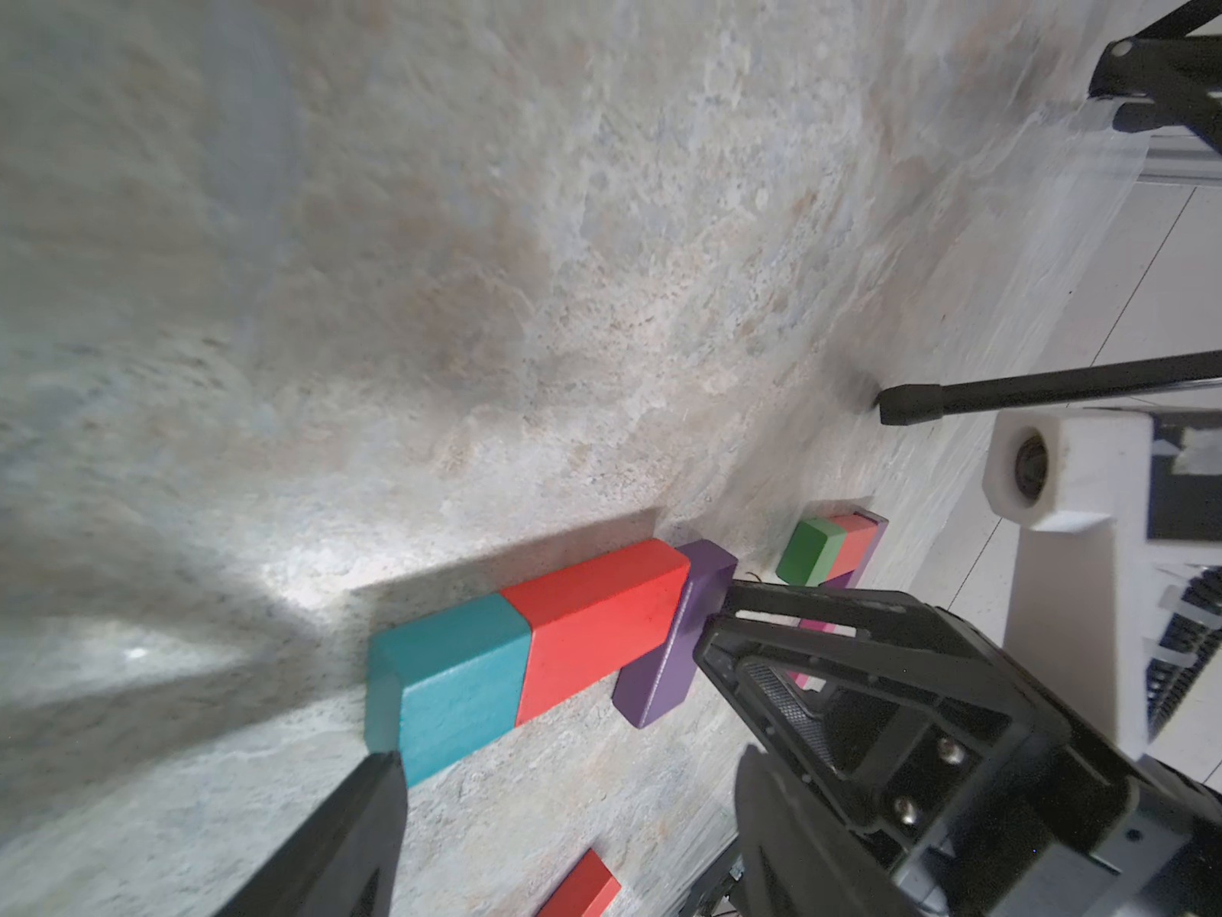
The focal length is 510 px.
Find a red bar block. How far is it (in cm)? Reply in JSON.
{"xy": [586, 876], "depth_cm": 23.1}
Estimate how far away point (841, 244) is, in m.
0.160
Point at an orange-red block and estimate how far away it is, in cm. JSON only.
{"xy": [596, 609], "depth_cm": 12.4}
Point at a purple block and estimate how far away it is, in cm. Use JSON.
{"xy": [652, 682], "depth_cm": 17.0}
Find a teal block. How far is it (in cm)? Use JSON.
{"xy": [444, 685], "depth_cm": 9.7}
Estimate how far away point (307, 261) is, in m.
0.067
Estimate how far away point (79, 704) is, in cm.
7.0
